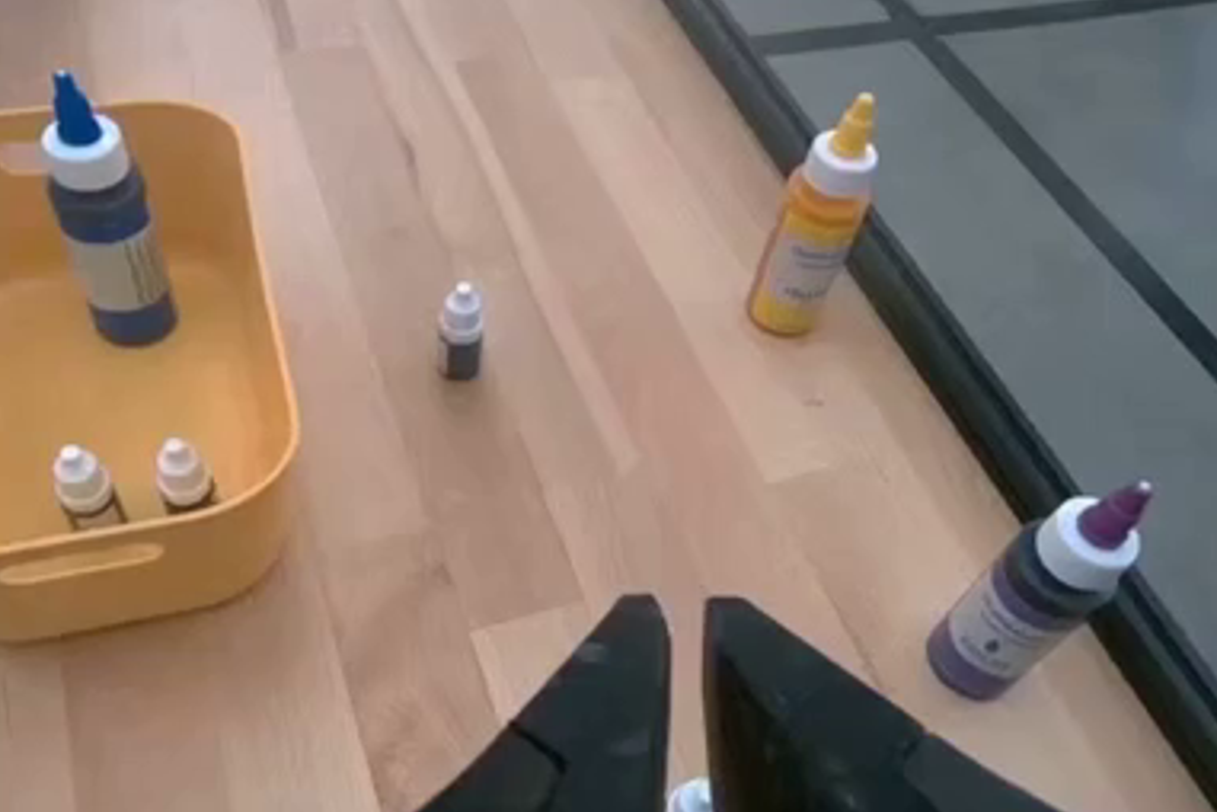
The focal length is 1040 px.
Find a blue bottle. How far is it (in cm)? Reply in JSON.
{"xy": [100, 209], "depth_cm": 38.4}
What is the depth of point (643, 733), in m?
0.076
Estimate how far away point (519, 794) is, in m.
0.066
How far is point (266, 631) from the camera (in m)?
0.375
